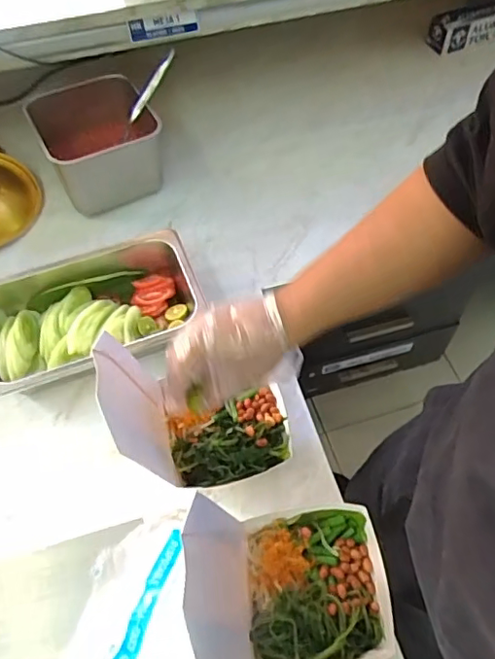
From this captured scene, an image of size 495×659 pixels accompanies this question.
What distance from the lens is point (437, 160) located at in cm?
42.9

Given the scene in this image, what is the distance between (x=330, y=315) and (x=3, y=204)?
0.548 meters

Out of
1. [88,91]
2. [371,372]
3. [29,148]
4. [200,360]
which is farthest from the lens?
[371,372]

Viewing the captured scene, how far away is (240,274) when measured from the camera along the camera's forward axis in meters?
0.732

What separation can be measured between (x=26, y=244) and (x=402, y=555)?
596 mm

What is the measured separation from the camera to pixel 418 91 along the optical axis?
1014mm

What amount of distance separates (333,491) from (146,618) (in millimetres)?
222

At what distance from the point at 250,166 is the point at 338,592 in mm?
610

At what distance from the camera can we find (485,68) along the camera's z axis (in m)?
1.028

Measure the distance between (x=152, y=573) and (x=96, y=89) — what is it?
644 mm

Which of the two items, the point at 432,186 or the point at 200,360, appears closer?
the point at 432,186

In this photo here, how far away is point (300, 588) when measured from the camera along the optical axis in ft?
1.603

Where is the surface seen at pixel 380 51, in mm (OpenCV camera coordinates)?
(227, -474, 923)

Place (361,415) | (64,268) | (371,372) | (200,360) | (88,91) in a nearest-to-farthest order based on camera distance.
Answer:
(200,360), (64,268), (88,91), (371,372), (361,415)

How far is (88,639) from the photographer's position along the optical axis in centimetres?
48.8

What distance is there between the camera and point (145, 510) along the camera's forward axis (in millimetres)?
560

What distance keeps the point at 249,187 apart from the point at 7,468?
50.7 centimetres

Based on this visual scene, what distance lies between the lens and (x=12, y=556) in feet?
1.771

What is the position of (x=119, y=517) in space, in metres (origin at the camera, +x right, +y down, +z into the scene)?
(-0.131, 0.192, 0.556)

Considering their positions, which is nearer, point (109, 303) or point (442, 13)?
point (109, 303)

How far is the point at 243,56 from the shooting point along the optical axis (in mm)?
832

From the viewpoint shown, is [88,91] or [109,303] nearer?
[109,303]

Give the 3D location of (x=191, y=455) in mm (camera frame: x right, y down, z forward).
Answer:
(-58, 130, 560)
